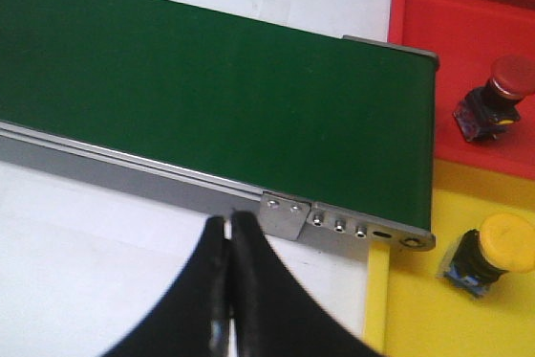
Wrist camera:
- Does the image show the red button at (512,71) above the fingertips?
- Yes
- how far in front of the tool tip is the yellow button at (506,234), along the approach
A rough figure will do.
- 16cm
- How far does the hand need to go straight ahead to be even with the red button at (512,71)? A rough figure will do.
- 26cm
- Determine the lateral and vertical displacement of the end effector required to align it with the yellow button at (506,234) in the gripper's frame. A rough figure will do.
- Right 17cm; down 10cm
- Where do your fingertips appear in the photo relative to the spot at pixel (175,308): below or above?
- Above
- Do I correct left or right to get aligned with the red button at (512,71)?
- Right
